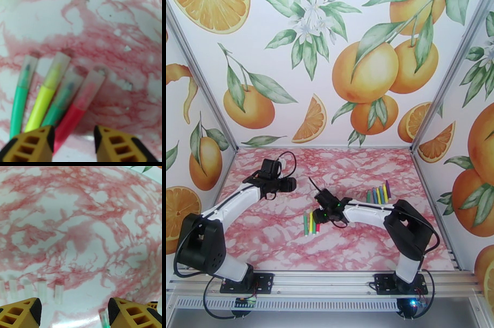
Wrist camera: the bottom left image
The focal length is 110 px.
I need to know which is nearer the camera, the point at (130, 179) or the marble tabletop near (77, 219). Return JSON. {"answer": "marble tabletop near (77, 219)"}
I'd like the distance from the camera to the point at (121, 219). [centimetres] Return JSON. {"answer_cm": 26.4}
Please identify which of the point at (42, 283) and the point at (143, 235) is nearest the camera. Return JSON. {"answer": "point at (42, 283)"}
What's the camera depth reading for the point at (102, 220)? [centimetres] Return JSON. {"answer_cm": 24.7}
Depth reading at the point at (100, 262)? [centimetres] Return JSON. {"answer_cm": 22.9}
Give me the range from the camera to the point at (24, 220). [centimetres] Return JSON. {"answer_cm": 20.0}
